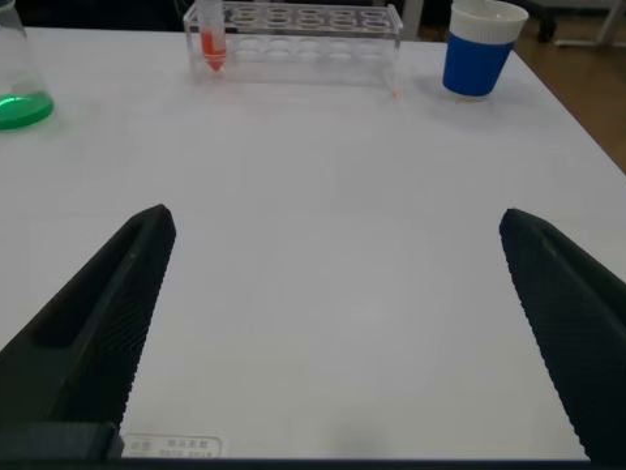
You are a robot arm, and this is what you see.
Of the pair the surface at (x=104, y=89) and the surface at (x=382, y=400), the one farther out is the surface at (x=104, y=89).
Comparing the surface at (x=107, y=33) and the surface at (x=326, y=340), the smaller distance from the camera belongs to the surface at (x=326, y=340).
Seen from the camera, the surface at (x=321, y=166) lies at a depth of 15.5 inches.
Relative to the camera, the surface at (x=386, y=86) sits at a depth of 20.3 inches.
